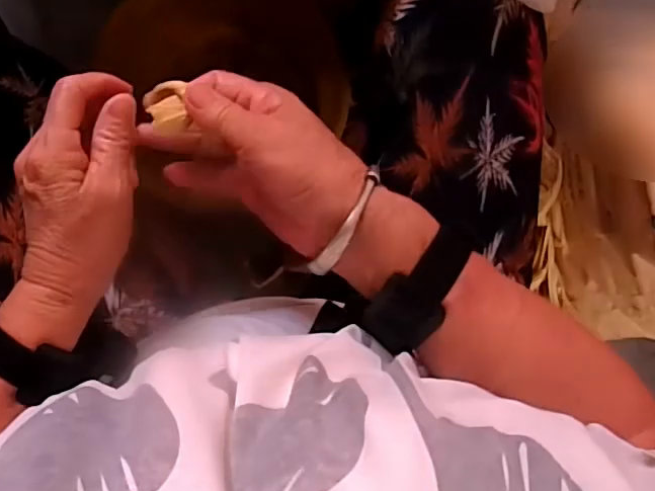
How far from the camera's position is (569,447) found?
21.8cm

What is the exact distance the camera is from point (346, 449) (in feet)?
0.717

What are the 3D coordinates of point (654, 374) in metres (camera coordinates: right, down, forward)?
(0.539, 0.186, 0.892)

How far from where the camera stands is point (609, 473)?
20.5 centimetres

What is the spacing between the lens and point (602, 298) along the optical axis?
0.754 m

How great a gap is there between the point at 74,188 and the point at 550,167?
1.954ft

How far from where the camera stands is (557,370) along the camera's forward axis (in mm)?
314

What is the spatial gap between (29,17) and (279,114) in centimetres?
59.7

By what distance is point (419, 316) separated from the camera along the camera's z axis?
32.1 centimetres

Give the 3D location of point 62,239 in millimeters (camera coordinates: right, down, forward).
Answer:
(-136, -4, 303)

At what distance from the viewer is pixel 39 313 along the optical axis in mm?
300

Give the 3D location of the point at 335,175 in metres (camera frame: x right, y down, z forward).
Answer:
(0.004, -0.035, 0.317)

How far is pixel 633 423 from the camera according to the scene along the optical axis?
30.0 cm

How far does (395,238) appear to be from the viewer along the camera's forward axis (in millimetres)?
318
